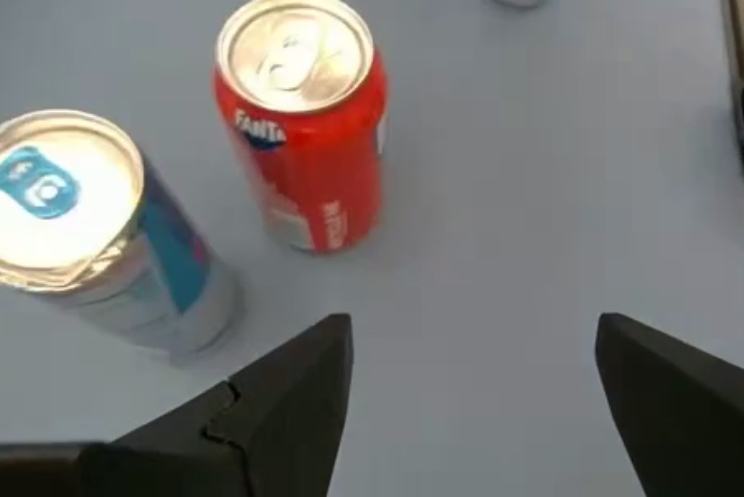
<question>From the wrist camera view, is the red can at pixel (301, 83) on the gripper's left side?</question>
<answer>yes</answer>
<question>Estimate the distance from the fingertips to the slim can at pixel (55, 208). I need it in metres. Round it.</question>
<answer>0.11</answer>
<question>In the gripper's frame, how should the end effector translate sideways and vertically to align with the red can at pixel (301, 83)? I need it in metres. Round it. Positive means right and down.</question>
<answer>(-0.05, -0.05)</answer>
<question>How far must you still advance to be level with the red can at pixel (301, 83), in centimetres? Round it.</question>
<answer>8</answer>
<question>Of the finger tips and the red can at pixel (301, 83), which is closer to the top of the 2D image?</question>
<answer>the red can at pixel (301, 83)</answer>
